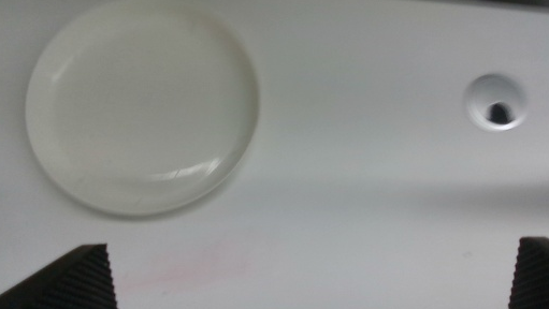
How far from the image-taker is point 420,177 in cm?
42.2

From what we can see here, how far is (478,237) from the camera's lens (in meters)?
0.412

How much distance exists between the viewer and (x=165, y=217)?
0.395m

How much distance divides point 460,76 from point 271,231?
0.760 ft

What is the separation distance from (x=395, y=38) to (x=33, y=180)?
1.119ft

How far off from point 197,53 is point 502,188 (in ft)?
0.977

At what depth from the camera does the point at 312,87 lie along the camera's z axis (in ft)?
1.435

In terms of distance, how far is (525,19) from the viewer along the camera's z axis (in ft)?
1.565

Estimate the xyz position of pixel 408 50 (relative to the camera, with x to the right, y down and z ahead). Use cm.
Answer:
(12.8, -9.9, 45.7)

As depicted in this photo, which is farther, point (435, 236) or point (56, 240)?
point (435, 236)

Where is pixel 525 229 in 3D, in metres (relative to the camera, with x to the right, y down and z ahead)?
(0.219, 0.065, 0.419)

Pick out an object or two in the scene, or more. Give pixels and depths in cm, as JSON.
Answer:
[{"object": "cream white bowl", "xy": [144, 103], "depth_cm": 42.0}]

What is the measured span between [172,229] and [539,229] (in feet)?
1.034

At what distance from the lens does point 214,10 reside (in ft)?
1.476

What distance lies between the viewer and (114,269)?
0.380m

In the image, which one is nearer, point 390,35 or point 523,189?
point 523,189

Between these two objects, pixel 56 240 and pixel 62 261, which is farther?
pixel 56 240

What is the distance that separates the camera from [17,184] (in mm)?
394
